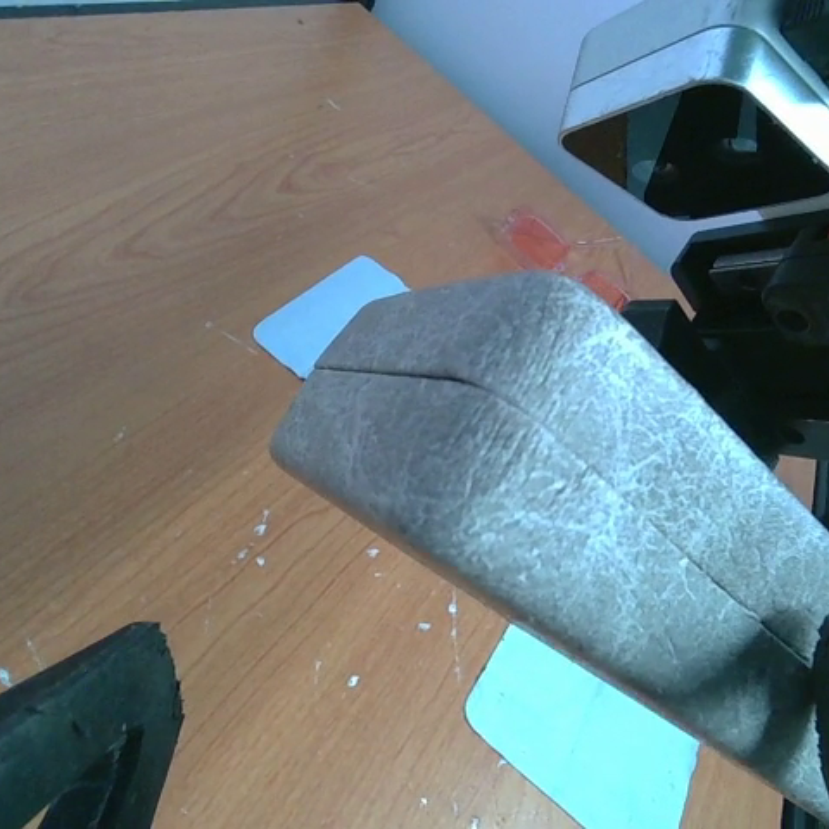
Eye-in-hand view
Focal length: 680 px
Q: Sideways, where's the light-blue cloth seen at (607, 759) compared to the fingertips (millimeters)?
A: 64 mm to the right or so.
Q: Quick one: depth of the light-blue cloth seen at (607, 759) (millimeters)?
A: The depth is 357 mm.
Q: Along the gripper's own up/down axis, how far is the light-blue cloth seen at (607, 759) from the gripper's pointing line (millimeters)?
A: Move 243 mm down.
